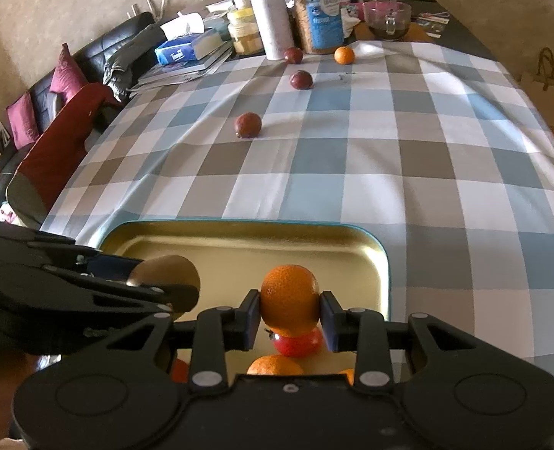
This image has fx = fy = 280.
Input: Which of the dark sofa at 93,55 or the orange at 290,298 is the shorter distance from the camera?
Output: orange
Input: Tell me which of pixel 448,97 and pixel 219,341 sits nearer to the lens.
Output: pixel 219,341
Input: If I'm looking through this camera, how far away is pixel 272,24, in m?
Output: 0.464
